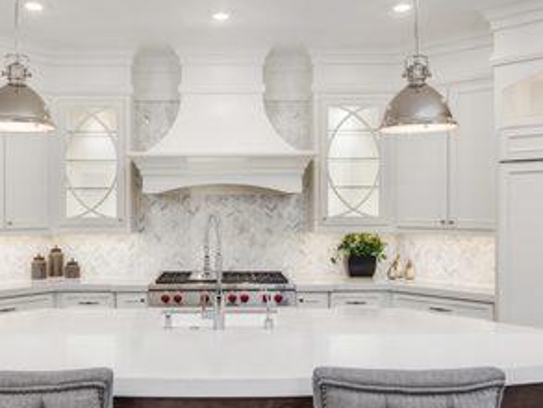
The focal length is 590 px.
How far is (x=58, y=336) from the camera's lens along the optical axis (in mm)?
2245

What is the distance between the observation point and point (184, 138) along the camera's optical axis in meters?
4.70

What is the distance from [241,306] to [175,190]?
1.15 meters

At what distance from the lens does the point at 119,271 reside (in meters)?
5.13

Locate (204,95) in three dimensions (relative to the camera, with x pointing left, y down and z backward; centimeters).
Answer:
(57, -91, -490)

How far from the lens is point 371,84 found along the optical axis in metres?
5.12

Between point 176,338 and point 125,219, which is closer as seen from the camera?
point 176,338

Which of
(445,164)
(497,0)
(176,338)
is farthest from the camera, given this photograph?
(445,164)

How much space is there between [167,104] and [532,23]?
9.29 ft

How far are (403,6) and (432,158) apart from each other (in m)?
1.28

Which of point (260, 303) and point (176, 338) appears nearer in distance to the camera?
point (176, 338)

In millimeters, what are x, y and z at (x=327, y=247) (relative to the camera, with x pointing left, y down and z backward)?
(-485, 397, -5357)

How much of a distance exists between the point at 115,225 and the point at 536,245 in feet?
10.3

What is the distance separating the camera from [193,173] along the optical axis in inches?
184

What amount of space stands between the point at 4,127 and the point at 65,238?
2801 millimetres

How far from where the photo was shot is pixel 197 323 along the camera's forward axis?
2.73 meters

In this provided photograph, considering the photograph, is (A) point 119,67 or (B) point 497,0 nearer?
(B) point 497,0

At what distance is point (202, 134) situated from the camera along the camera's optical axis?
474 centimetres

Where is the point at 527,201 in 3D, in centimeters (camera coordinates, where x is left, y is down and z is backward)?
(-166, -1, -402)

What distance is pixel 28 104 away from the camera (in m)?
2.40

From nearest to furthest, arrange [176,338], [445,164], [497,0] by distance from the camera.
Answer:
1. [176,338]
2. [497,0]
3. [445,164]

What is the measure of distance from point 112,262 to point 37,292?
0.81 m

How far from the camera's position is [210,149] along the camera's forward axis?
466 cm
